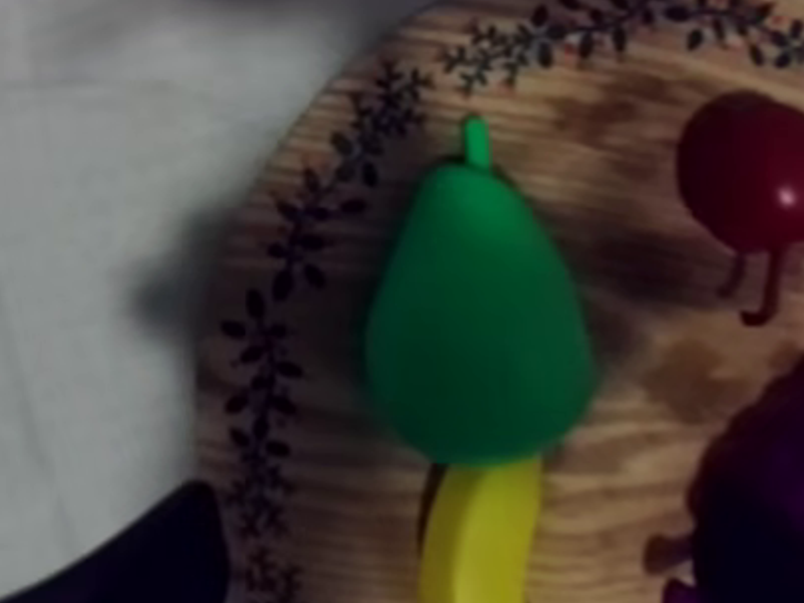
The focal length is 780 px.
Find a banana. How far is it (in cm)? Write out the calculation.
Position in the image: (477, 594)
Edges: (417, 593), (526, 581)
Span in the image = sqrt((526 - 417)^2 + (593 - 581)^2) = 110 px
Physical span ≈ 3.3 cm
Depth = focal length * physical span / span in the image = 780 * 3.3 / 110 = 23.4 cm
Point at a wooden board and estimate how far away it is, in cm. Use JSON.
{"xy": [298, 254], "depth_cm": 21.9}
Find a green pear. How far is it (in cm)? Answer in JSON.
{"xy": [477, 332], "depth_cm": 19.4}
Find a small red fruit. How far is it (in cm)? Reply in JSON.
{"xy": [763, 168], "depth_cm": 20.2}
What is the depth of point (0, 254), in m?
0.208
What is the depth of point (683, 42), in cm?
22.6
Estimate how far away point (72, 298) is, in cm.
21.5
